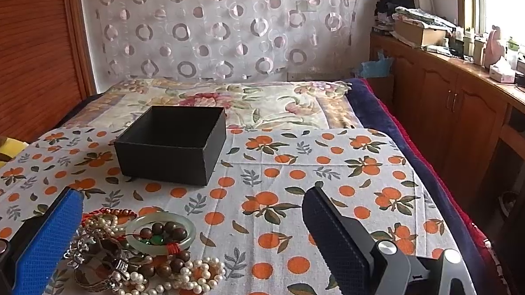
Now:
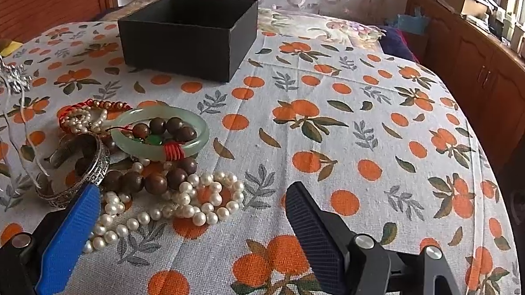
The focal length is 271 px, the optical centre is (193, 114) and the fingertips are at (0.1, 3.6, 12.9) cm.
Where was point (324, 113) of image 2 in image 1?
[282, 199]
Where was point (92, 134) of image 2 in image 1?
[110, 238]
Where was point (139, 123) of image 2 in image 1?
[144, 227]
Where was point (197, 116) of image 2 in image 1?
[185, 218]
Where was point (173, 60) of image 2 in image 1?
[161, 172]
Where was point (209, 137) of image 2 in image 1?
[196, 233]
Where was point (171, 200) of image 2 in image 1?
[176, 279]
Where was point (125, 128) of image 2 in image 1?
[135, 233]
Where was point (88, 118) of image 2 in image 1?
[104, 224]
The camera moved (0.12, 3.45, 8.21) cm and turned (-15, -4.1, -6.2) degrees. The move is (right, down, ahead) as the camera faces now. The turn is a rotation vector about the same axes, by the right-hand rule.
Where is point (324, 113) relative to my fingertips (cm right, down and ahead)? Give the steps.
Same point in image 1: (282, 199)
Lens distortion: too large to triangulate
Depth by eye ≈ 22.3 cm
Right of the camera ≈ 11.8 cm
Down from the camera ≈ -0.2 cm
Offset = (right, down, depth) - fingertips = (11.8, -0.2, 22.3) - (0.1, 3.6, 12.9) = (11.7, -3.8, 9.4) cm
Between the fingers? no
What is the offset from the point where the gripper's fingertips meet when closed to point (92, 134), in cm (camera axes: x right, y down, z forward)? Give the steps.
Same point in image 1: (110, 238)
Lens distortion: too large to triangulate
Depth by eye ≈ 18.5 cm
Right of the camera ≈ -7.3 cm
Down from the camera ≈ 1.4 cm
Offset = (right, down, depth) - fingertips = (-7.3, 1.4, 18.5) - (0.1, 3.6, 12.9) = (-7.4, -2.2, 5.6) cm
Between the fingers? no
